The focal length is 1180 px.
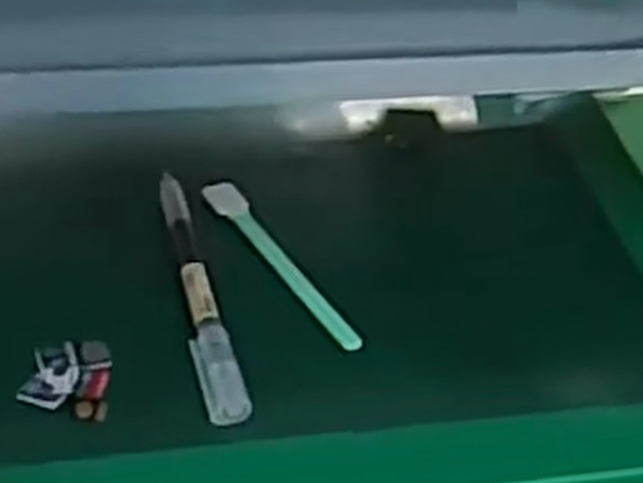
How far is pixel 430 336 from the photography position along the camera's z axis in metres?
0.566

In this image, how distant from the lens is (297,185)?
60.2 cm

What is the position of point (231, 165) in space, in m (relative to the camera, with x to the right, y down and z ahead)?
(-0.046, -0.039, 0.602)

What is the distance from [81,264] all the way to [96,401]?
30.9 cm

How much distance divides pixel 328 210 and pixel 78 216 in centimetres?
17.5

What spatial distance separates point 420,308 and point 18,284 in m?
0.257

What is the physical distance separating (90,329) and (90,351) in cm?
28.2

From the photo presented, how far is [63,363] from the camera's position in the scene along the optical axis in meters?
0.409

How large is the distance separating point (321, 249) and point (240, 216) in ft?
0.376

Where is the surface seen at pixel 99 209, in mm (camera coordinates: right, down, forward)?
(-129, -19, 691)

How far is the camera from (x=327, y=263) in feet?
1.940

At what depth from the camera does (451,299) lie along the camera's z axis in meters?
0.565

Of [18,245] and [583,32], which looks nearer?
[583,32]

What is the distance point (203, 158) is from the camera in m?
0.603

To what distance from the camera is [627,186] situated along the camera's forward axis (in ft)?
1.666

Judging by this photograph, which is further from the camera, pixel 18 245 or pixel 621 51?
pixel 18 245

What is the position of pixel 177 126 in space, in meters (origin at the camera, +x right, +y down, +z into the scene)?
(-0.072, -0.057, 0.590)

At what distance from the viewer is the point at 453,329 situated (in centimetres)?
56.1

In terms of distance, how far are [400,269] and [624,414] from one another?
0.172m

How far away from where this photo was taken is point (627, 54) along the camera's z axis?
0.434 m
